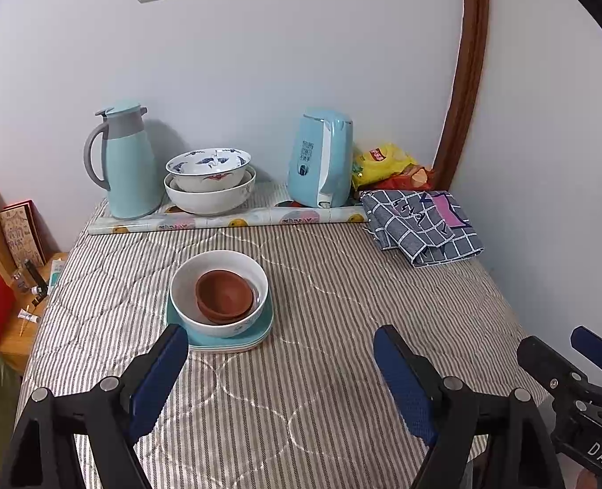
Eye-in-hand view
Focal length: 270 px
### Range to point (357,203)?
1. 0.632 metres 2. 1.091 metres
1.

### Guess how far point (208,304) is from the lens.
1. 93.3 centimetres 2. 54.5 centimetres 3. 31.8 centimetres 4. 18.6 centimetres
3.

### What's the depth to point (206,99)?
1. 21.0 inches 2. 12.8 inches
1.

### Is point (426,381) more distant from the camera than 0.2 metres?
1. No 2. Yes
1.

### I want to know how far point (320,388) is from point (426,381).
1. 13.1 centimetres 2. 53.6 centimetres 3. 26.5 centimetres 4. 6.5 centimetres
3.

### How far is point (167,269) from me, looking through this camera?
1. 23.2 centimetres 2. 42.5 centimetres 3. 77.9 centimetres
2.

